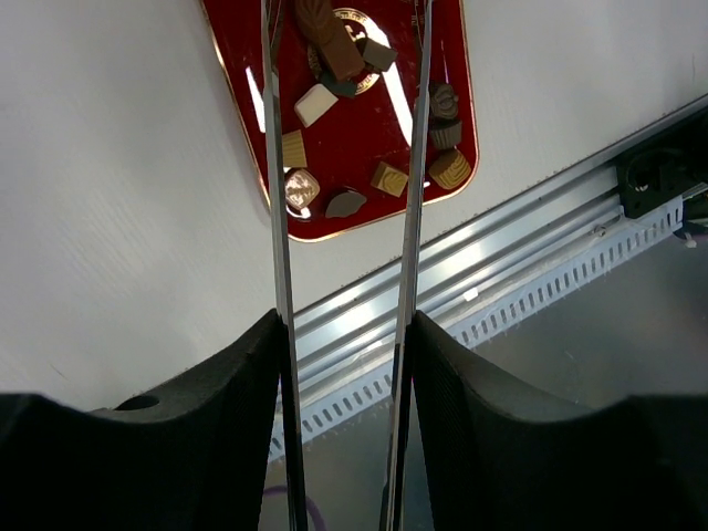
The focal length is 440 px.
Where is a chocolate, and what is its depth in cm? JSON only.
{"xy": [450, 168], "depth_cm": 32.6}
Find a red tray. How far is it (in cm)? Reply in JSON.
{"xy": [362, 133], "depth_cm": 32.3}
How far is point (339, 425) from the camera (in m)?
0.427
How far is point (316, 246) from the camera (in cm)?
35.0
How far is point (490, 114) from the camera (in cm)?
34.9
